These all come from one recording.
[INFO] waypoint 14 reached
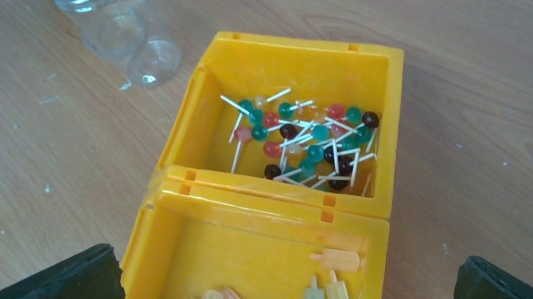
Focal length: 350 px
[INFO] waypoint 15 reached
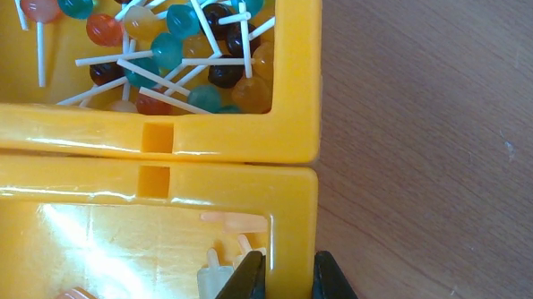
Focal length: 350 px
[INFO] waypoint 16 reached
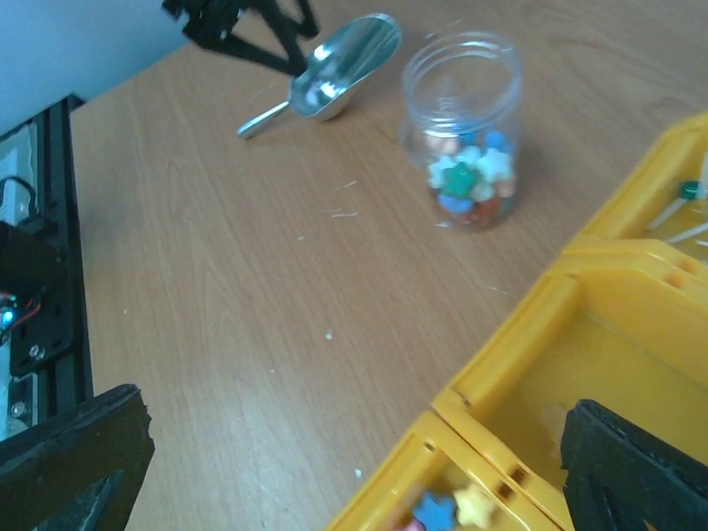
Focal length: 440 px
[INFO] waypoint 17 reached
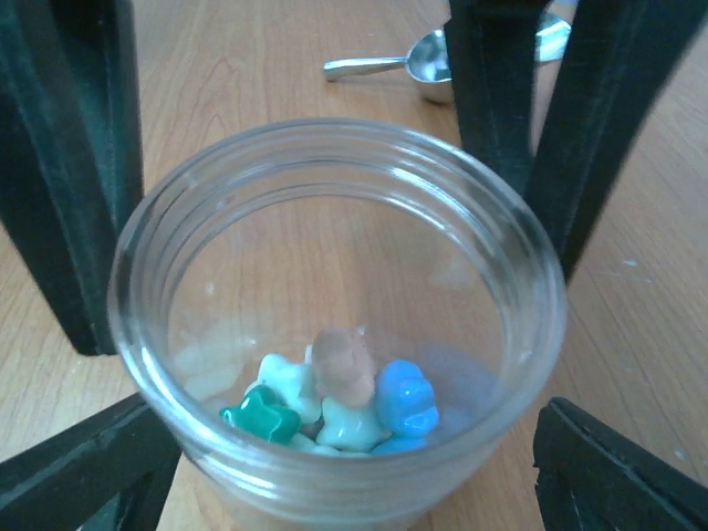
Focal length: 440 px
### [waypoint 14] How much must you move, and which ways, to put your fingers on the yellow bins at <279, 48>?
left by 0.4 inches / up by 1.0 inches / forward by 7.6 inches

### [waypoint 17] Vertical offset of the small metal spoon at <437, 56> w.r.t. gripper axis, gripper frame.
up by 2.9 inches

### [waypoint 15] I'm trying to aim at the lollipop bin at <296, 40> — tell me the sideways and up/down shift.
right by 0.0 inches / up by 2.3 inches

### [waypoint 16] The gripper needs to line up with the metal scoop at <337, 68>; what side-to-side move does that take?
left by 0.9 inches

